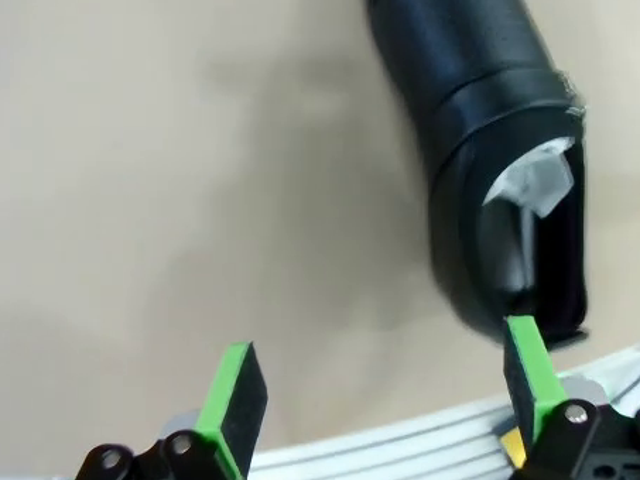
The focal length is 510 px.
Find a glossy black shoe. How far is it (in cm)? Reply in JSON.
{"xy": [492, 109], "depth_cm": 21.4}
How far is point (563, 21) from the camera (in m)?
0.304
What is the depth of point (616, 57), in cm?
32.0
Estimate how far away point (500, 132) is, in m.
0.212
